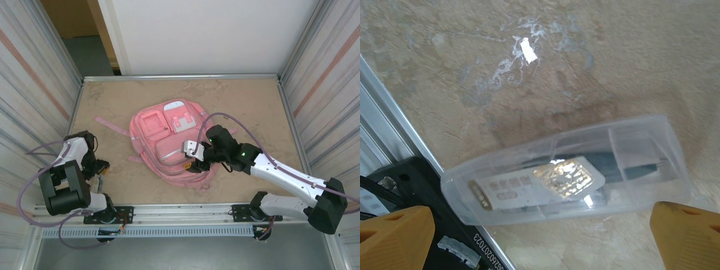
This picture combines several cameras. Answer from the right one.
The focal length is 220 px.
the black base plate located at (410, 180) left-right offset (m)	left: 0.097
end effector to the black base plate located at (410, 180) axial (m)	0.061
